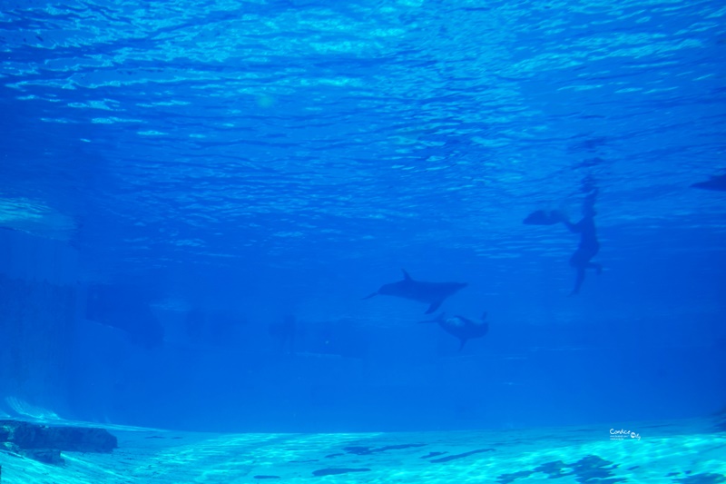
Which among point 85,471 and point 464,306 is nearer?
point 85,471

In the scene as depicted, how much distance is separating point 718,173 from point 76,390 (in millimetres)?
42880

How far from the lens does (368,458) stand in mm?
10789

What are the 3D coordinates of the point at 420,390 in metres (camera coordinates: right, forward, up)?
(6.88, 58.44, -17.77)

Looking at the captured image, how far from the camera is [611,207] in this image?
21.8m

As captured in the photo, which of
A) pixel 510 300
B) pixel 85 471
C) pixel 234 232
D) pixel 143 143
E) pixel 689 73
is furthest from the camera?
pixel 510 300

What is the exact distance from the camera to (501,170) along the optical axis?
723 inches

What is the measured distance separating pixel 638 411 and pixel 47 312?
63631mm

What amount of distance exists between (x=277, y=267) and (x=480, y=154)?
62.1 ft

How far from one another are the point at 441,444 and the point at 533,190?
12.0 m

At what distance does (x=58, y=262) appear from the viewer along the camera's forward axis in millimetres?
30812

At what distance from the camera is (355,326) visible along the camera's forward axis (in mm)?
53188

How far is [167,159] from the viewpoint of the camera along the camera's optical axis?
17.7m

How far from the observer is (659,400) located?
231 feet

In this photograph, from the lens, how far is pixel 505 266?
32.2 m

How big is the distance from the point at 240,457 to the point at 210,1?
34.2 feet

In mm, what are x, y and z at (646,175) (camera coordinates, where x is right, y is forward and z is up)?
(10819, 18672, 2527)

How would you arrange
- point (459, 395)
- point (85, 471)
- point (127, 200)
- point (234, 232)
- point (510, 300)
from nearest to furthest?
point (85, 471) → point (127, 200) → point (234, 232) → point (510, 300) → point (459, 395)

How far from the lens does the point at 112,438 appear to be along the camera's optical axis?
11.4m

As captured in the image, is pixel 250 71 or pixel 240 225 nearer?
pixel 250 71

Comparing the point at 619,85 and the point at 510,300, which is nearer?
the point at 619,85

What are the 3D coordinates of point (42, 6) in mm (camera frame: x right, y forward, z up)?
(-6954, 10609, 5095)

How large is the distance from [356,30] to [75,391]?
3784 centimetres
